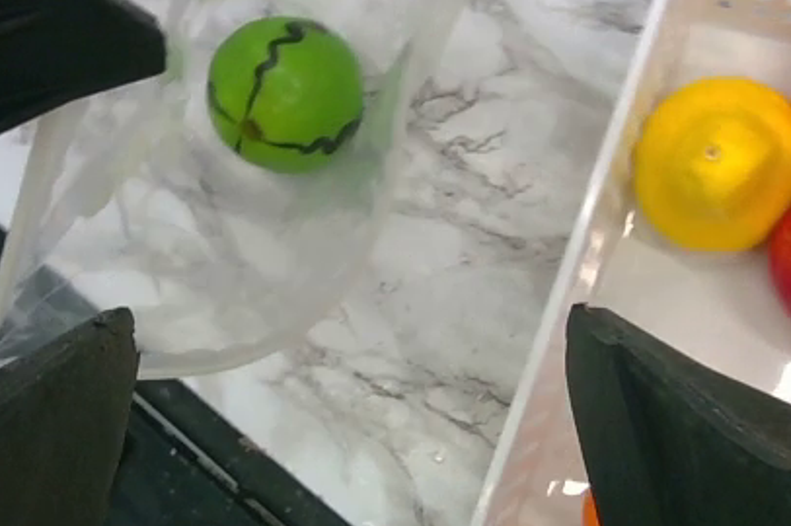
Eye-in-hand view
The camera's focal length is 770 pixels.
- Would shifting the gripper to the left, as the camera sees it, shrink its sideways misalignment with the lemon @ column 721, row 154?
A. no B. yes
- A
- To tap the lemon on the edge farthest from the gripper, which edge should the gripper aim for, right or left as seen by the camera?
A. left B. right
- B
